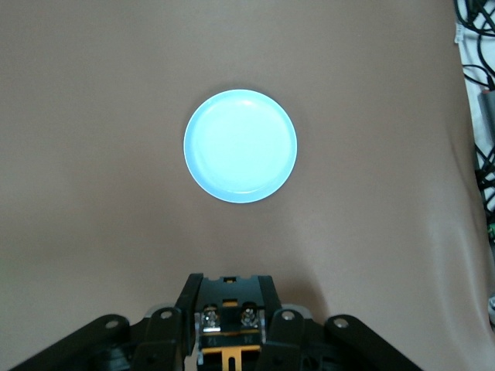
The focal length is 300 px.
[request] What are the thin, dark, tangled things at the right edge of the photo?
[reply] Black cables
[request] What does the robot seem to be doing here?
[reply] It seems to be getting ready to pick up the plate lying in front of its gripper.
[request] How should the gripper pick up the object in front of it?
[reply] Grip it gently by the rim and keep it level as it lifts.
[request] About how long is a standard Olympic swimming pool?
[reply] An Olympic swimming pool is 50 metres long.
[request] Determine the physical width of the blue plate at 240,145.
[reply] The span of the blue plate at 240,145 from edge to edge is 18.6 cm.
